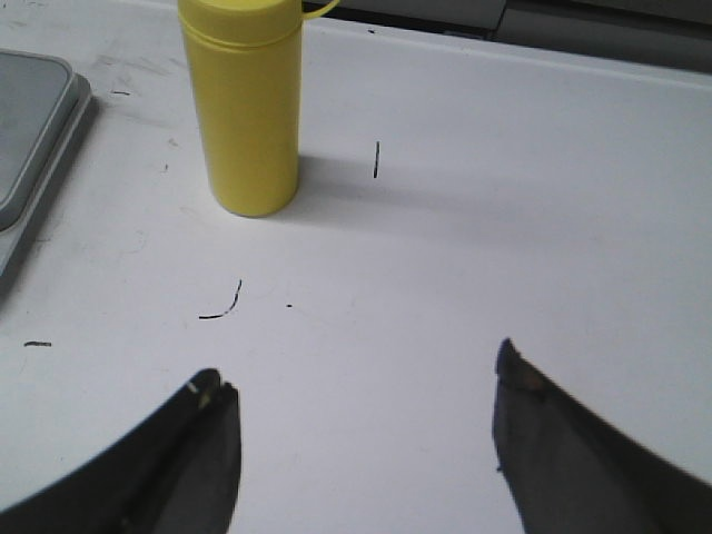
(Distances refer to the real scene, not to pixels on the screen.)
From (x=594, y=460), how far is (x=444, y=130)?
408 millimetres

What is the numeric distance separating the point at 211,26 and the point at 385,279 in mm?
192

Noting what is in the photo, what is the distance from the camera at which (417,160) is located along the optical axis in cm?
43.8

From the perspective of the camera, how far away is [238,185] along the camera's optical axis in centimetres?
35.9

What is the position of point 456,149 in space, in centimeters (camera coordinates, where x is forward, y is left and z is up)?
(44.9, -8.5, 8.6)

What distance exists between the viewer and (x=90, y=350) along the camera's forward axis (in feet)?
1.07

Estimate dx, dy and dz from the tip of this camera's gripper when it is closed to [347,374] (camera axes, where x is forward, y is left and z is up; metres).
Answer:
(0.221, 0.006, -0.042)

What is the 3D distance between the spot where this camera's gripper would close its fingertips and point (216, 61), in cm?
21.7

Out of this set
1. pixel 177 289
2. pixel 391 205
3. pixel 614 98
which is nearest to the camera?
pixel 177 289

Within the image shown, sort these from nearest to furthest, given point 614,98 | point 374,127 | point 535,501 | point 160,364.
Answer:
point 535,501 → point 160,364 → point 374,127 → point 614,98

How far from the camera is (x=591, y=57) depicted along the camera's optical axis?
52.9 cm

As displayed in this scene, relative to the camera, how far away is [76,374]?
31.9 centimetres

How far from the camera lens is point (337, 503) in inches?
11.74

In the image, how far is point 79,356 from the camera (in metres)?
0.32

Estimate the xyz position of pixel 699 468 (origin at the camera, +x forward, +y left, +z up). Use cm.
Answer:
(33.0, -20.8, -12.9)

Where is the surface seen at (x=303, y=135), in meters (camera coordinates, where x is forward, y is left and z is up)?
(0.437, 0.040, 0.095)

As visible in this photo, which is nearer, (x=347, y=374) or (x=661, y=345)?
(x=347, y=374)

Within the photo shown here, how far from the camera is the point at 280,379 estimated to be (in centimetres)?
33.1

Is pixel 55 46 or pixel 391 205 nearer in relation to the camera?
pixel 391 205

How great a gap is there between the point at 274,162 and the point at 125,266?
11.9 cm

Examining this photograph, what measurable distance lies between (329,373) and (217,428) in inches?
9.44

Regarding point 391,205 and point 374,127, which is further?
point 374,127

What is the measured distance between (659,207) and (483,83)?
180 mm

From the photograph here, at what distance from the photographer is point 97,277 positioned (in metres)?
0.35

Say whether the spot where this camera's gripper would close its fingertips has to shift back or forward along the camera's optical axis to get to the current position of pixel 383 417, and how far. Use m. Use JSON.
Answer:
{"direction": "forward", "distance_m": 0.209}

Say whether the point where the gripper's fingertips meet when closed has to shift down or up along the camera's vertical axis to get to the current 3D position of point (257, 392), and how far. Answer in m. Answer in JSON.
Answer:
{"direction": "down", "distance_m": 0.050}

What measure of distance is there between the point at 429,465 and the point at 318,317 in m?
0.11
